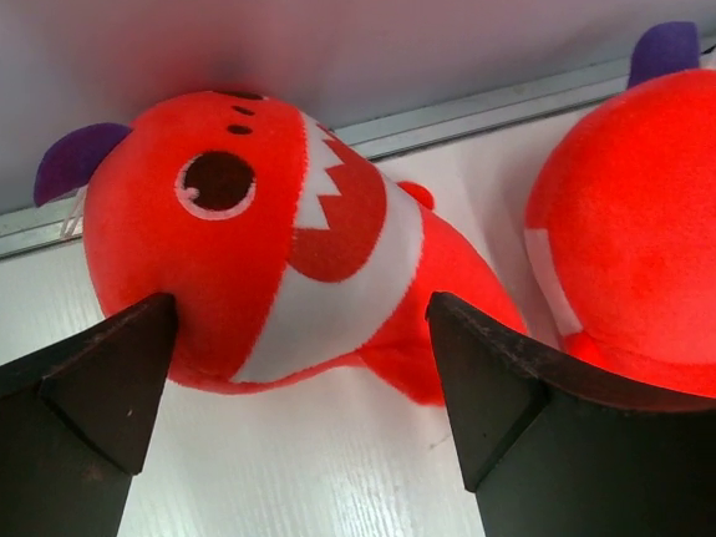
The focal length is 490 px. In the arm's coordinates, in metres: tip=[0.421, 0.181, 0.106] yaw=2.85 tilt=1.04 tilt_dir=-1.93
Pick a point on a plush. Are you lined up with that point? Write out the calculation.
Plush: pixel (301, 264)
Going straight down, the gripper lands at: (301, 303)
Offset right in the image ≈ 0.000 m
Offset up in the image ≈ 0.011 m
Image right, in the arm's axes = (cos(yaw), sin(yaw)) = (cos(2.85), sin(2.85)) = (-0.958, 0.287)
Image up, in the arm's axes = (-sin(yaw), cos(yaw)) = (-0.287, -0.958)
Move = offset right × image right + offset up × image up = 0.000 × (-0.958, 0.287) + 0.011 × (-0.287, -0.958) = (-0.003, -0.011) m
Target = tip + move = (0.421, 0.181) + (-0.003, -0.011) = (0.418, 0.170) m
Distance to move = √((-0.003)² + (-0.011)²) = 0.011 m
Lined up (within 0.02 m)? 0.011 < 0.02, so yes
